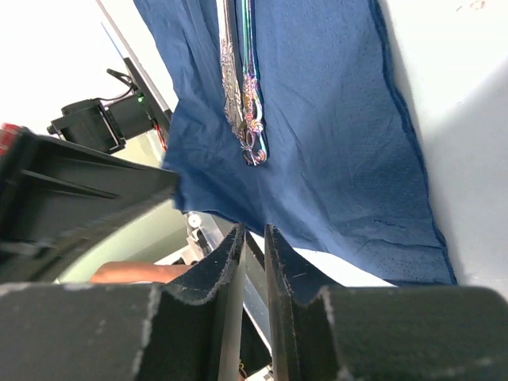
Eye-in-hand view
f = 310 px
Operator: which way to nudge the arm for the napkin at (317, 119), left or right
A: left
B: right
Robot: B
